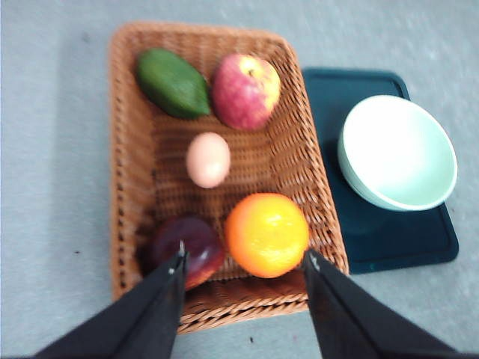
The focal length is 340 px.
**Question:** Which way do you tap the green avocado, right or left in this view, to close the gap between it and the red-yellow apple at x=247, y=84?
**Answer:** right

**Question:** Which of the green avocado or the tan egg at x=208, y=156 would a wiper moving upward from the image's bottom border reach sooner?
**Answer:** the tan egg

**Question:** From the camera's view, is it untrue that the green avocado is not to the left of the red-yellow apple?
**Answer:** yes

**Question:** A horizontal line sweeps up the photo from the bottom edge. Which of the green avocado or the tan egg at x=208, y=156 does it touch first?
**Answer:** the tan egg

